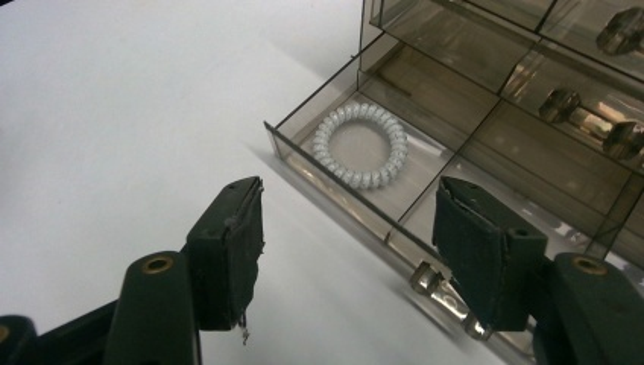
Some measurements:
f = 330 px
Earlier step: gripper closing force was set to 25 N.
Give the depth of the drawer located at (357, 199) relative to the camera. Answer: Approximately 14.4 cm.
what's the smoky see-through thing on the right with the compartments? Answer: It's a translucent plastic organizer with drawers.
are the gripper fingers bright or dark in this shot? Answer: dark, nearly black
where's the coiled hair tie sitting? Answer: in the open clear drawer
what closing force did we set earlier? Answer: 25 N
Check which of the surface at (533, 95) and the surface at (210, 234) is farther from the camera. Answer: The more distant is the surface at (533, 95).
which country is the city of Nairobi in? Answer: Nairobi is in Kenya.
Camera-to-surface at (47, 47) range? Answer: Estimated at 24.5 cm.
